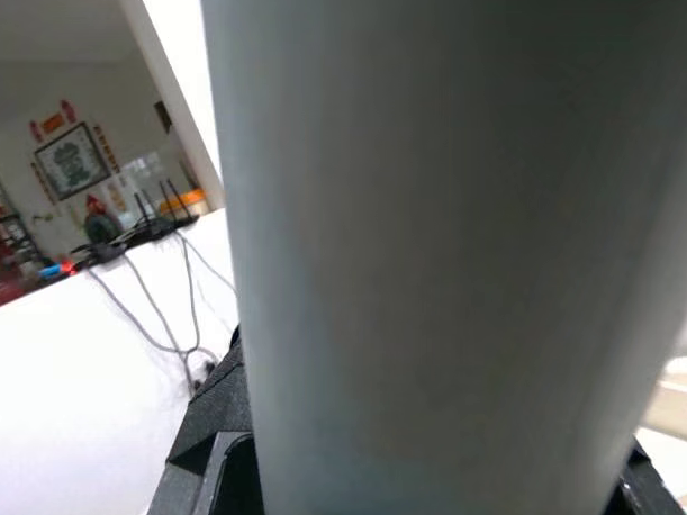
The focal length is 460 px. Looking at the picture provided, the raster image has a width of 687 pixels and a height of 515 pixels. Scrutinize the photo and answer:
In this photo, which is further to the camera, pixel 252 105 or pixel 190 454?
pixel 190 454

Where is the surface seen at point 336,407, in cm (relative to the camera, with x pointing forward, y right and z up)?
(5.2, -0.1, -1.7)

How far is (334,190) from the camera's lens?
0.04m

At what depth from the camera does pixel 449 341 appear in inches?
1.84

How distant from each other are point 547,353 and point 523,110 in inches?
0.96

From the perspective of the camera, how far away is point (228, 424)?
0.07m

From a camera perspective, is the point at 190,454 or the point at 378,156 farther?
the point at 190,454

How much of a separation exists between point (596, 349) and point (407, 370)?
0.02m

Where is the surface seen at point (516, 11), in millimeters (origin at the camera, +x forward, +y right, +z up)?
(41, 16, 22)

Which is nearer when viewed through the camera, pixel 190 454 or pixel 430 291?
pixel 430 291

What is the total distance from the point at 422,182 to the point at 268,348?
0.03m

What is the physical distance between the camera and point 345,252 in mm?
46

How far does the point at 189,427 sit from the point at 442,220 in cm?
5.4

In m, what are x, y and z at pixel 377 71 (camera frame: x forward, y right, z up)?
(0.043, 0.003, 0.018)

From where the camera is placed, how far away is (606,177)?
0.04 m

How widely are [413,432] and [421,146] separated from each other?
0.100 ft

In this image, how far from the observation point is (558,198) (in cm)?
4.4

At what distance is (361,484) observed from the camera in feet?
0.18

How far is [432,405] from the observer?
50mm

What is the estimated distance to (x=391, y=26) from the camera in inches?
1.63

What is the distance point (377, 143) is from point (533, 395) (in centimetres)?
3.1
